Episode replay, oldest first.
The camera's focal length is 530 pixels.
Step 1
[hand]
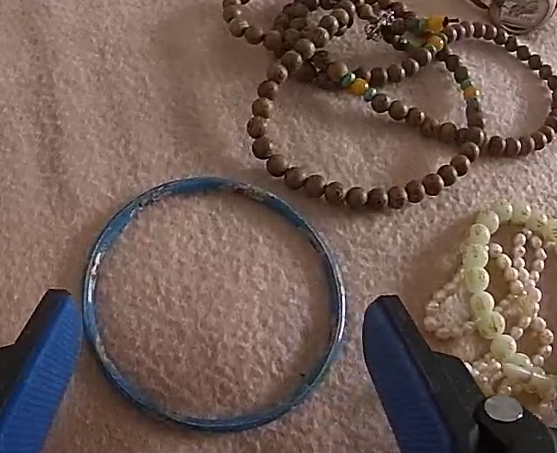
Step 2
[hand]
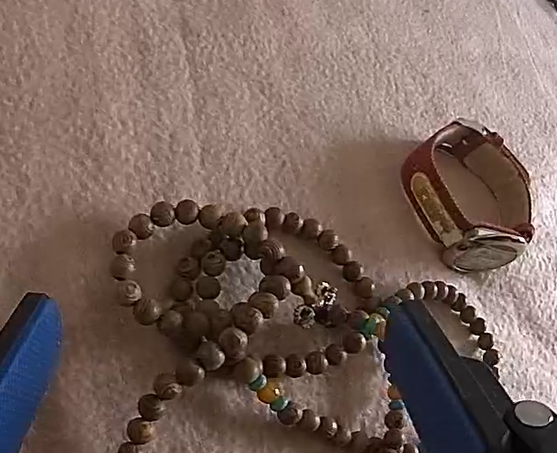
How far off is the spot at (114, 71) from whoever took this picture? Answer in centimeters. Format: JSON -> {"result_cm": 15.4}
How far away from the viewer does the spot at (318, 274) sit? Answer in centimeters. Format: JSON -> {"result_cm": 16.3}
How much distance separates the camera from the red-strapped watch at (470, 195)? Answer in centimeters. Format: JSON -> {"result_cm": 21.1}
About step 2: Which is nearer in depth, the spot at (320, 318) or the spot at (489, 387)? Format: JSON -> {"result": "spot at (489, 387)"}
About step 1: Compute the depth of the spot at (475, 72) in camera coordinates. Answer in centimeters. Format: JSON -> {"result_cm": 19.3}
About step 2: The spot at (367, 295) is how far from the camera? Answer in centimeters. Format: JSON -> {"result_cm": 16.5}
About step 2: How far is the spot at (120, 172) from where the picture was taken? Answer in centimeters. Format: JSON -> {"result_cm": 14.4}
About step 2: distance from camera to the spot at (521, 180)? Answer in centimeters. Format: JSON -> {"result_cm": 20.7}
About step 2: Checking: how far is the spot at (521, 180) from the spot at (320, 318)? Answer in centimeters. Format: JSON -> {"result_cm": 11.6}
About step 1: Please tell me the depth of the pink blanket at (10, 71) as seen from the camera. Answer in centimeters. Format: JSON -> {"result_cm": 15.8}
